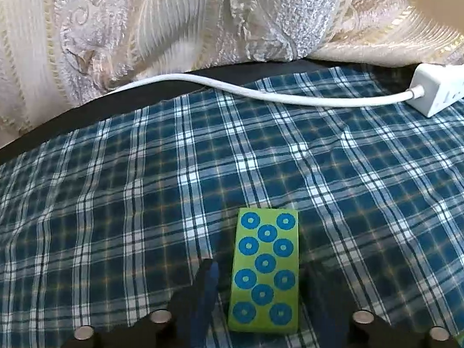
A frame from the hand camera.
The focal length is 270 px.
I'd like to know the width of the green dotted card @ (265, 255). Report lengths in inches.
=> around 1.2 inches
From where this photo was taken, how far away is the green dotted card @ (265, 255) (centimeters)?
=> around 11.9 centimeters
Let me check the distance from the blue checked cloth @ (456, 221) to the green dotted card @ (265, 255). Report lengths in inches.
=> around 5.2 inches
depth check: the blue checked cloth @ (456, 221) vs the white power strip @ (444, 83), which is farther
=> the white power strip
